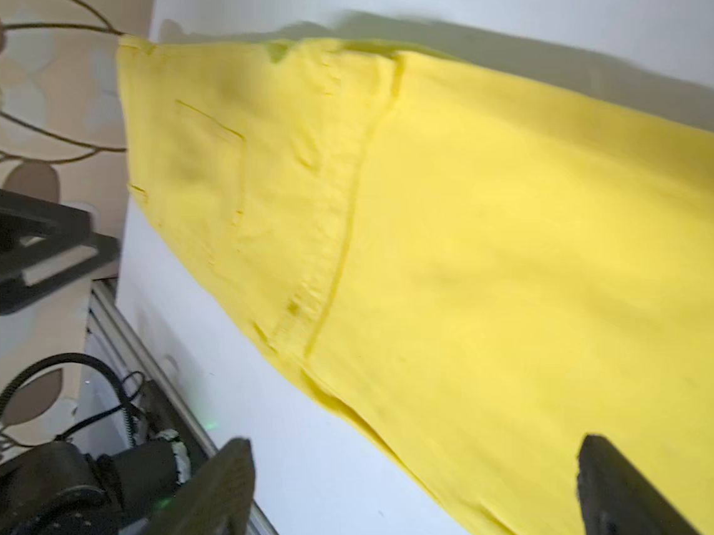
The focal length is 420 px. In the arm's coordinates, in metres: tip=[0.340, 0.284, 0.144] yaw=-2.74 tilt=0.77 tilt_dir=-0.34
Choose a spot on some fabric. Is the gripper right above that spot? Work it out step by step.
Fabric: pixel (515, 268)
Where the gripper would land: (561, 346)
Offset right in the image ≈ -0.021 m
Offset up in the image ≈ 0.033 m
Image right, in the arm's axes = (cos(yaw), sin(yaw)) = (cos(-2.74), sin(-2.74)) = (-0.920, -0.391)
Image up, in the arm's axes = (-sin(yaw), cos(yaw)) = (0.391, -0.920)
Move = offset right * image right + offset up * image up = -0.021 * (-0.920, -0.391) + 0.033 * (0.391, -0.920) = (0.032, -0.022) m
Goal = tip + move = (0.340, 0.284) + (0.032, -0.022) = (0.372, 0.262) m
Length of the move = sqrt(0.032^2 + (-0.022)^2) = 0.039 m
Lined up (within 0.02 m)? 0.039 >= 0.02, so no
